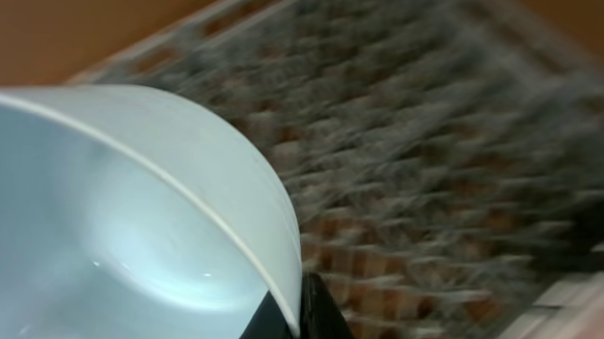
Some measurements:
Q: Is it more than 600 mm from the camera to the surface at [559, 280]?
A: No.
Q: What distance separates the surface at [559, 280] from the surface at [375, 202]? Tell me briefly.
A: Approximately 203 mm.
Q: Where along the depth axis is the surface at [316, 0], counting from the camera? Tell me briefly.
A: 476 mm from the camera.
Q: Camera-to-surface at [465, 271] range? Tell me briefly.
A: Maybe 365 mm.
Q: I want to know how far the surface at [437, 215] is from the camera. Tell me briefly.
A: Its depth is about 389 mm.
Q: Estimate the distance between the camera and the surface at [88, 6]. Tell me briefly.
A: It's about 455 mm away.
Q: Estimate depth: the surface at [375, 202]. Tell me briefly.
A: Depth: 398 mm.
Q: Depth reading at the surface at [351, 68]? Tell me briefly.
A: 461 mm.
